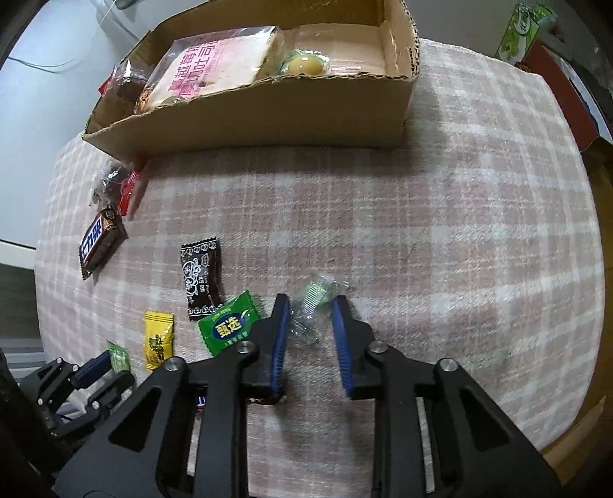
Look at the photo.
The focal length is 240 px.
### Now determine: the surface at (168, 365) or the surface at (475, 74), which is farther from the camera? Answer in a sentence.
The farther one is the surface at (475, 74).

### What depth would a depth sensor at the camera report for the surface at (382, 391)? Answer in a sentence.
I'd say 0.060 m.

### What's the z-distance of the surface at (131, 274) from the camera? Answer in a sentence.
It's about 0.152 m away.

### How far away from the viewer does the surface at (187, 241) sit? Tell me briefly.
Roughly 0.147 m.

